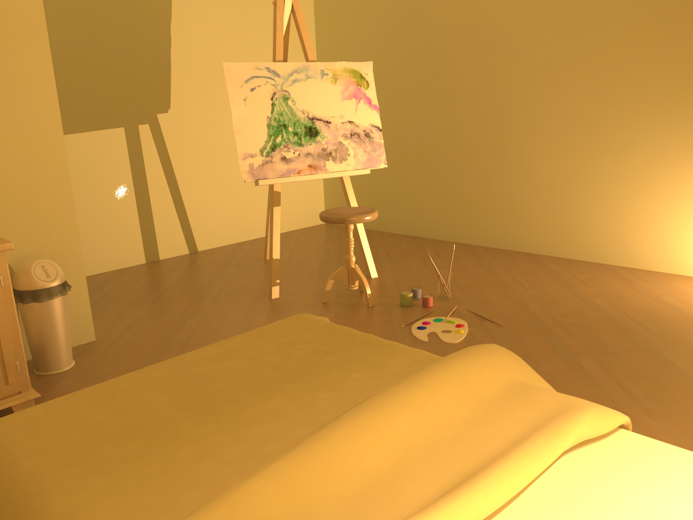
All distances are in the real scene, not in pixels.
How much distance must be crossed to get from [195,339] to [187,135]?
2375mm

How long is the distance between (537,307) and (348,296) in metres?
1.13

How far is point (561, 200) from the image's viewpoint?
436cm

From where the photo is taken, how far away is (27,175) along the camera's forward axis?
2.85m

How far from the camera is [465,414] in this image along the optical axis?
4.66ft

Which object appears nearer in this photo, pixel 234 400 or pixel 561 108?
pixel 234 400

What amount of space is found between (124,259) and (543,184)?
3.26 m

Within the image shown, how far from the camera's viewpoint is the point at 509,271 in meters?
4.15

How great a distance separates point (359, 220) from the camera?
3.40m

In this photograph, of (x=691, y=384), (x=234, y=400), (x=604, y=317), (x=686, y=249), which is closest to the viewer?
(x=234, y=400)

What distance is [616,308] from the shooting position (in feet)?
10.9

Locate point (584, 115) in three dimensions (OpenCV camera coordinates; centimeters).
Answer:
(163, -99, 411)

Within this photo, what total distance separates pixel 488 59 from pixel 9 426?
409 cm

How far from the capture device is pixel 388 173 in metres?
5.47

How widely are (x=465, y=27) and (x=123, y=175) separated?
9.42 ft

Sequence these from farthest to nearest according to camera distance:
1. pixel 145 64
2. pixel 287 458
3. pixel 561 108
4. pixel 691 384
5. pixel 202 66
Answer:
pixel 202 66, pixel 145 64, pixel 561 108, pixel 691 384, pixel 287 458

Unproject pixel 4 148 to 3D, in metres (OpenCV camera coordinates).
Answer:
(-1.58, -0.51, 2.77)

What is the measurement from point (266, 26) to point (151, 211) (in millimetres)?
1971

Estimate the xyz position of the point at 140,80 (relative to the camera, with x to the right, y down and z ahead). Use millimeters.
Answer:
(-1583, -1380, 4610)

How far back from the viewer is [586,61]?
4.03 metres

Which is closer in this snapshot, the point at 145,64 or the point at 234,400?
the point at 234,400

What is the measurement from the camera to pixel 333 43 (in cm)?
562

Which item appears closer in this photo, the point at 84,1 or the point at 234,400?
the point at 234,400
